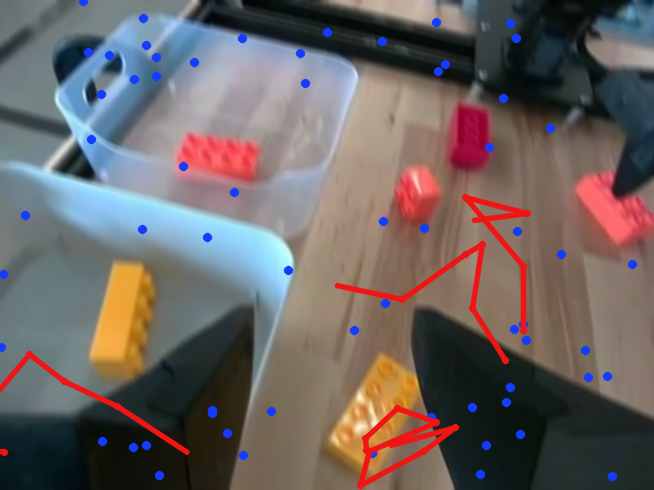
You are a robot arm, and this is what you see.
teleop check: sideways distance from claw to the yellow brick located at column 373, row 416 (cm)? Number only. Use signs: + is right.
3.1
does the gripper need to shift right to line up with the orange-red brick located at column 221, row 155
No
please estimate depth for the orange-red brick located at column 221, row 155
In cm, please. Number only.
35.3
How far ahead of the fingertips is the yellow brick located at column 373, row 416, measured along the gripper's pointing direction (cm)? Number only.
11.3
